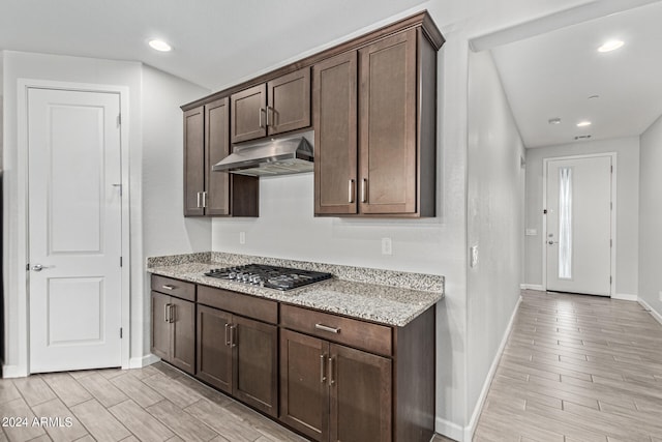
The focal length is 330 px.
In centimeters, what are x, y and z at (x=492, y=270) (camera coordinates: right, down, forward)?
(142, 44, 287)

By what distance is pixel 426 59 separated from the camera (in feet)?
6.30

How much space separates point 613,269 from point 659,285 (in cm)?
136

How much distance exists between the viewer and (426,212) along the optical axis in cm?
196

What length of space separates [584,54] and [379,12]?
1903 mm

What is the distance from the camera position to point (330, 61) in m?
2.18

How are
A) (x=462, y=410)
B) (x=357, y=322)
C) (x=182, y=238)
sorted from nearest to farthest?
(x=357, y=322) → (x=462, y=410) → (x=182, y=238)

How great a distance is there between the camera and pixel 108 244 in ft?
9.51

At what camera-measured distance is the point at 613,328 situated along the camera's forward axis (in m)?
4.05

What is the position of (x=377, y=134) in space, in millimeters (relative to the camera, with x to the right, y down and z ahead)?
(279, -526, 1974)

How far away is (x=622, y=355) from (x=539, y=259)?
3.16 m

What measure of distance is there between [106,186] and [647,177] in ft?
23.0

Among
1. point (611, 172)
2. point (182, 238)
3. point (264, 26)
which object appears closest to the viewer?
point (264, 26)

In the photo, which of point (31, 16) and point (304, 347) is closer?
point (304, 347)

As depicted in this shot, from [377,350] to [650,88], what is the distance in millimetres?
4117

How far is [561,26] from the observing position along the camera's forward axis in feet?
6.07

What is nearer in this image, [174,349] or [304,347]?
[304,347]

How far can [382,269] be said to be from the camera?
91.7 inches

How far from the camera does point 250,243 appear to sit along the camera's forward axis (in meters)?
3.26

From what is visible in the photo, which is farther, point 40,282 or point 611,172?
point 611,172

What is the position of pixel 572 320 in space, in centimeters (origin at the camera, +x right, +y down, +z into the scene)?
(325, 134, 439)

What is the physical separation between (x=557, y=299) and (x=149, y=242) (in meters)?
6.15

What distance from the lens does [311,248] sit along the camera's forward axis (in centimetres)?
277
